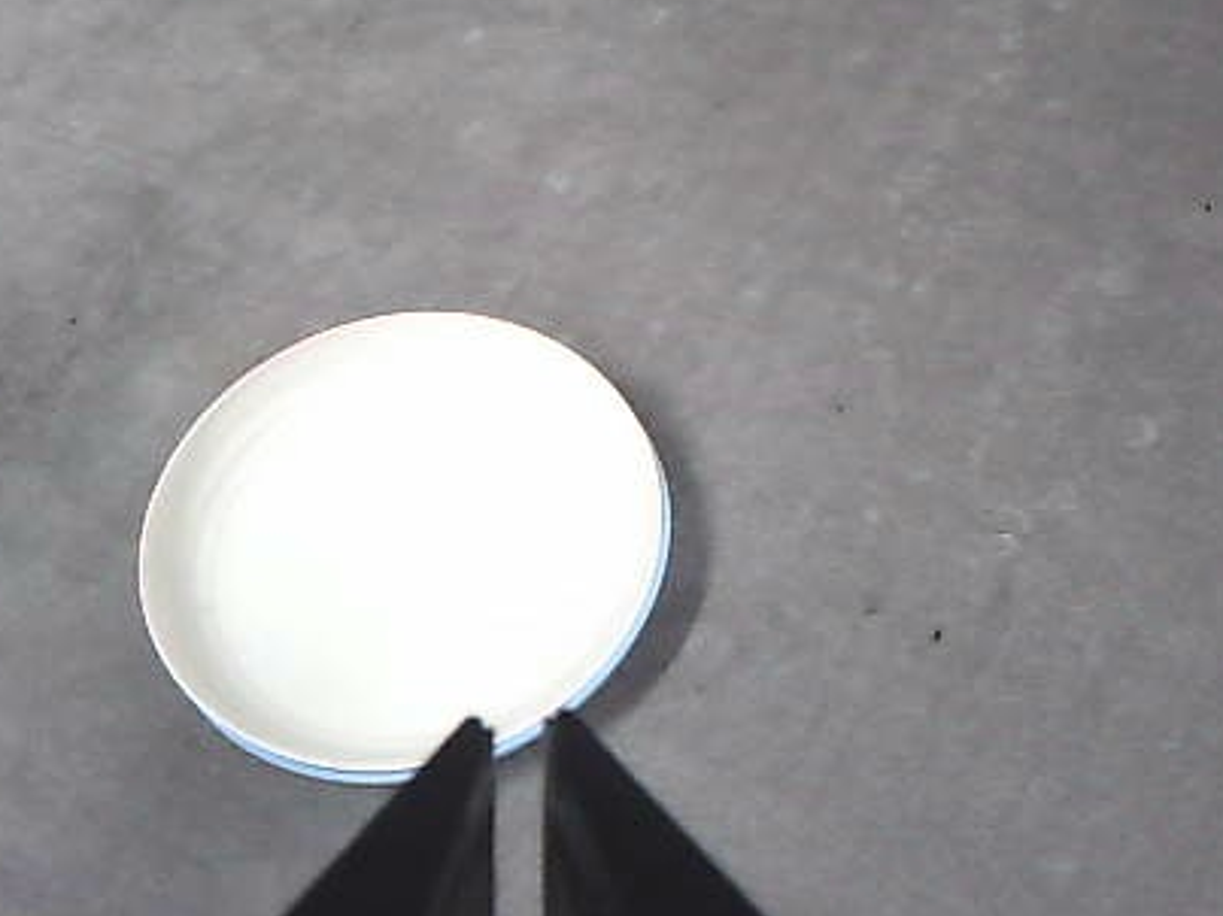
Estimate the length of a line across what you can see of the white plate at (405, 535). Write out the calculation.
True span ≈ 20.6 cm
Edge pixels: (143, 612), (660, 475)
Apparent span = √((660 - 143)² + (612 - 475)²) = 535 px
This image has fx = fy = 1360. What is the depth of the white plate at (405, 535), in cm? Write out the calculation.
Distance = focal length · true span / apparent span = 1360 · 20.6 / 535 = 52.4 cm
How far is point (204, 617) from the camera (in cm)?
53.4
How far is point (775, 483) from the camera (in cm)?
53.4
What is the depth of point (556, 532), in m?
0.527
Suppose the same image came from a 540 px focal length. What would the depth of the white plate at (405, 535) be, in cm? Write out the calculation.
Distance = focal length · true span / apparent span = 540 · 20.6 / 535 = 20.8 cm
